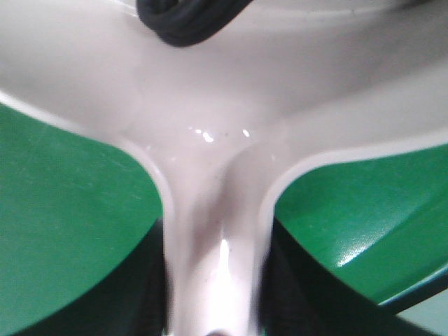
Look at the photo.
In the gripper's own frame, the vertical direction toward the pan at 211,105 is up.
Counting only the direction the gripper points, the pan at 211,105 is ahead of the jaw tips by 0.013 m.
